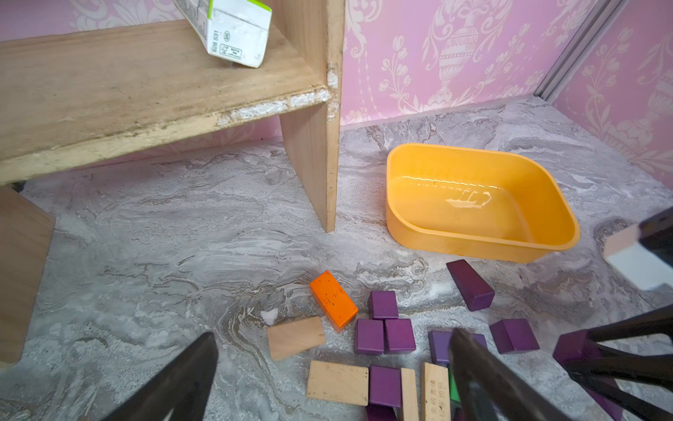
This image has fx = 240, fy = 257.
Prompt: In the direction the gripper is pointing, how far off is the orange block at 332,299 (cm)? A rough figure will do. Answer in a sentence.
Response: Projected onto the approach axis, the distance from the fingertips to the orange block at 332,299 comes to 14 cm.

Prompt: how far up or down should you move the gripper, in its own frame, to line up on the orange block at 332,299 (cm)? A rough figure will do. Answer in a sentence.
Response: The TCP, moving up or down in the tool frame to center on the orange block at 332,299, needs to go 13 cm down.

